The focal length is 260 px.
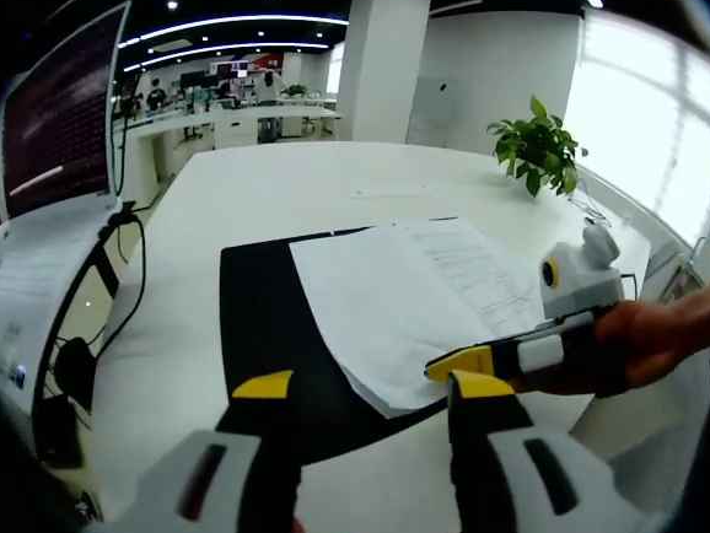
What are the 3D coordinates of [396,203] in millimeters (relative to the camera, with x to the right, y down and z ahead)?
(92, -143, 568)

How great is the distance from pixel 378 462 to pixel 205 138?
19.022 ft

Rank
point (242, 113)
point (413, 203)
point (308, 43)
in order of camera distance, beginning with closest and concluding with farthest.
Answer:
point (413, 203) < point (242, 113) < point (308, 43)

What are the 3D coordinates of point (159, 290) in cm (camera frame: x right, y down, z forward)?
(-27.7, 3.6, 28.7)

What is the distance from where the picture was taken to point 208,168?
678 mm

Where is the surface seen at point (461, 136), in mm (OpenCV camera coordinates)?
(1298, -1604, 2725)

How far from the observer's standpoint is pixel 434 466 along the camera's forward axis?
0.167m

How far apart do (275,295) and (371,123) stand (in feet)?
9.514

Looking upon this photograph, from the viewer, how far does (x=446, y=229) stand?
18.69 inches

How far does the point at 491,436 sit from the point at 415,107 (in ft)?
13.226

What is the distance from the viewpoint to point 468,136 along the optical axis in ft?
8.600

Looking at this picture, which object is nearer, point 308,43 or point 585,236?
point 585,236

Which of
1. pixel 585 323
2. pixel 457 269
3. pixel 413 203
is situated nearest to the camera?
pixel 585 323

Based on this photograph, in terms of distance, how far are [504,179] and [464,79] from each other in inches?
98.73

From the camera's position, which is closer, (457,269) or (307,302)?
(307,302)

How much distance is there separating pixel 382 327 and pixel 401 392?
0.269 ft

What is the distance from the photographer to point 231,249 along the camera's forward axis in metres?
0.374

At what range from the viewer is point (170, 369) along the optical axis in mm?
207

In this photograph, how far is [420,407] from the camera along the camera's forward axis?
21.1 centimetres

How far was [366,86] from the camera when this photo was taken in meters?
2.328

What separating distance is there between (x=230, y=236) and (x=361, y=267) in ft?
0.757

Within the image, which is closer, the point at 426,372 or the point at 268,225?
the point at 426,372

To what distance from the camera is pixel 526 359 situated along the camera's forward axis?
0.142m
